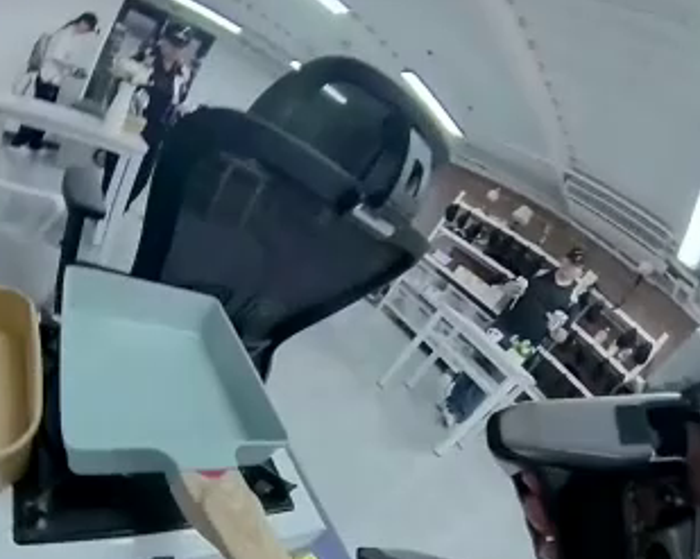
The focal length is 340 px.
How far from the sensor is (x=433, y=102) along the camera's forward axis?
13.585 ft

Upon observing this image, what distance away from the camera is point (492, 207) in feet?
15.20

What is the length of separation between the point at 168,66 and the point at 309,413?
236.0 cm

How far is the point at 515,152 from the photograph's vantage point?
426.6 centimetres

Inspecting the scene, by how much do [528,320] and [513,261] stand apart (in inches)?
75.15

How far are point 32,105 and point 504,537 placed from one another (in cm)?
370.4

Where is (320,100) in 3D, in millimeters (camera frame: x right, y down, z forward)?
(-29, -230, 442)

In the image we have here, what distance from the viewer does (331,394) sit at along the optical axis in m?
2.14

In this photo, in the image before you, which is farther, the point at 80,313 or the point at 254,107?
the point at 254,107

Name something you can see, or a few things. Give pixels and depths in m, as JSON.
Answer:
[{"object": "pale blue-green square pan", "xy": [152, 388], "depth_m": 0.236}]

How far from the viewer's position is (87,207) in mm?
560

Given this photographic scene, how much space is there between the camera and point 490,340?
244.5cm

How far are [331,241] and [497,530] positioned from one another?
7.892 feet

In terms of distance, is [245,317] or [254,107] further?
[245,317]

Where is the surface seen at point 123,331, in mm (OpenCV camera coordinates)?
(-206, 39, 268)

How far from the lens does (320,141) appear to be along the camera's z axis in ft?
1.51

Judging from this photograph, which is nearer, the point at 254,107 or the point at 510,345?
the point at 254,107

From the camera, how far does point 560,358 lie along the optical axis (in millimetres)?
3401
